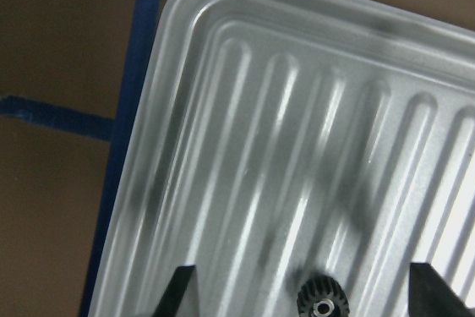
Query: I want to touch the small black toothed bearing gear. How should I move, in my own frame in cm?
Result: right by 0.9 centimeters, down by 1.2 centimeters, forward by 0.4 centimeters
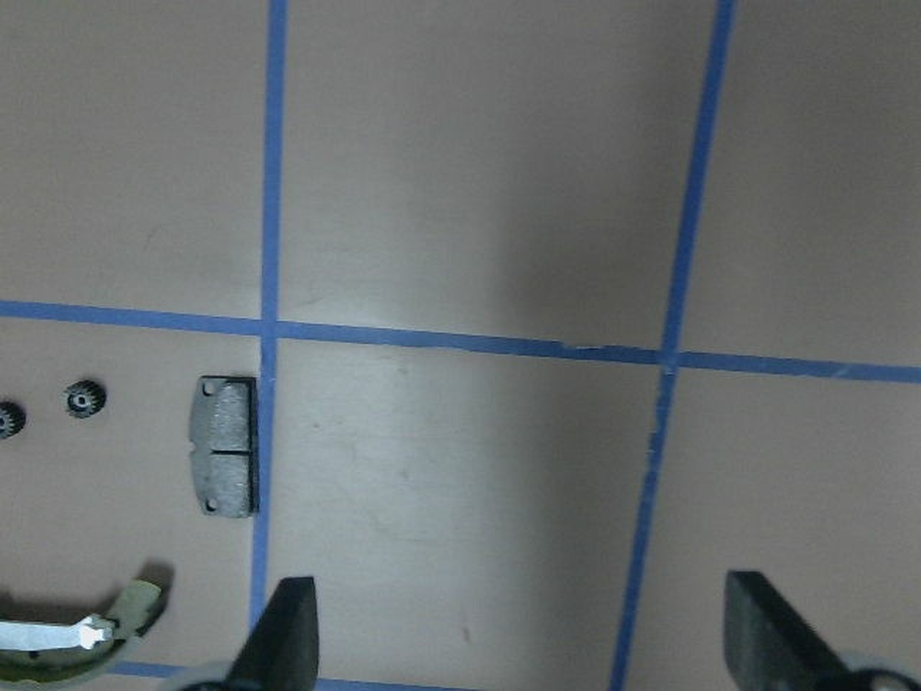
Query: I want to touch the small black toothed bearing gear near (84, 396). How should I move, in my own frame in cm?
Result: left by 24.3 centimeters, up by 0.1 centimeters, forward by 24.0 centimeters
